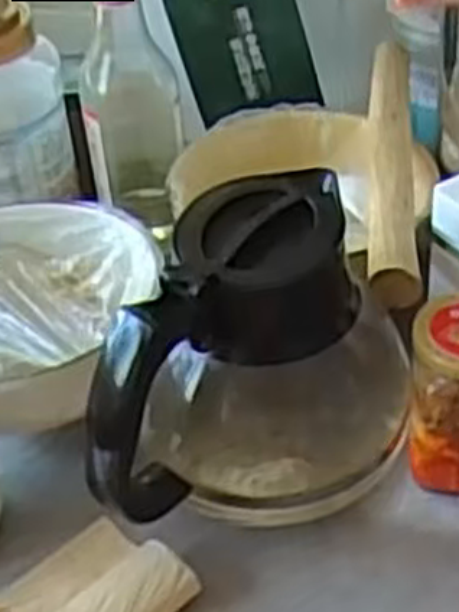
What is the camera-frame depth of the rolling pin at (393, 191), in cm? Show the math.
Opposite edges: (380, 43), (397, 310)
Real size parallel to the image plane ≈ 17.9 cm
Size in pixels = sqrt((397 - 380)^2 + (310 - 43)^2) = 268 px
Focal length ≈ 1090 px
Distance from the camera = focal length * real size / size in pixels = 1090 * 17.9 / 268 = 72.8 cm
